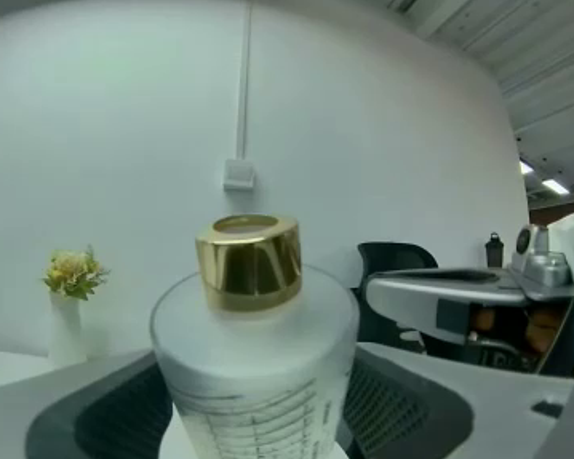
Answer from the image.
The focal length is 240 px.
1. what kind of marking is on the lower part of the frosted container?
thin dark curved lines
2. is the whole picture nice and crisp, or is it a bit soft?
it's a bit soft and blurry overall.
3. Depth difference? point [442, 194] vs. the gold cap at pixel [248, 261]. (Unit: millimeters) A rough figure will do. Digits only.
940
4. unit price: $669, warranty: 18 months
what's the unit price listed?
$669
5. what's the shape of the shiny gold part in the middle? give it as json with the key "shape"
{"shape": "cylinder"}
